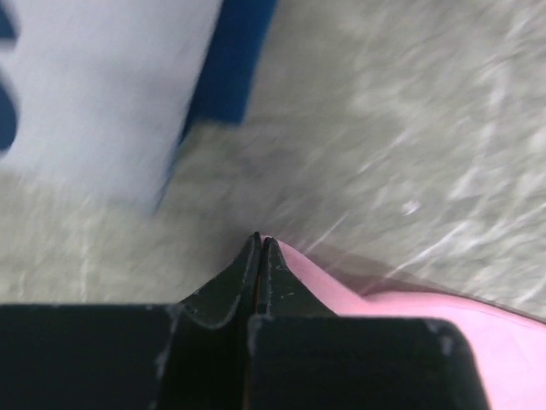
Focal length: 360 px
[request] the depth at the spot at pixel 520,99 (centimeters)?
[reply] 16.0 cm or so.
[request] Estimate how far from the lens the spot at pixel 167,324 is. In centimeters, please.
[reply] It's roughly 3.5 cm from the lens.
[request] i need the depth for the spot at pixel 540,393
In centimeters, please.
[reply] Depth: 25.7 cm.
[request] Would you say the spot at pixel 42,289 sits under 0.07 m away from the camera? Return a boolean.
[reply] false
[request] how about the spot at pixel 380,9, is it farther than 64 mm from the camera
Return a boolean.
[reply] true
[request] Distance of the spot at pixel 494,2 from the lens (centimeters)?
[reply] The spot at pixel 494,2 sits about 13.8 cm away.
